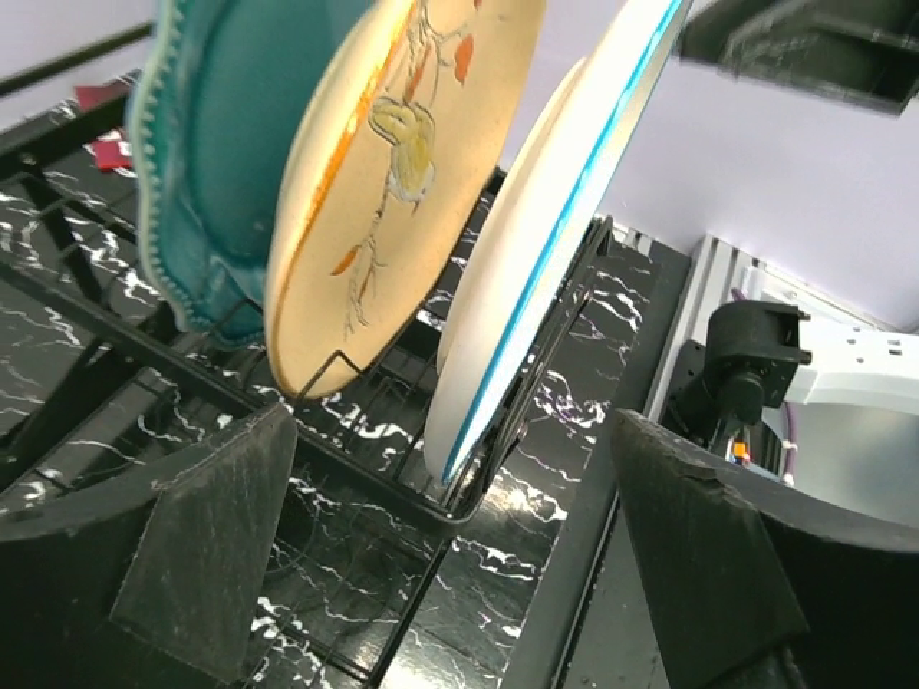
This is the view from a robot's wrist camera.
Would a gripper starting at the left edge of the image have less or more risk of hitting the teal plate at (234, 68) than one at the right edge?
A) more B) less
A)

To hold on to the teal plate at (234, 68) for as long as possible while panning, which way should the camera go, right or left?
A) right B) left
B)

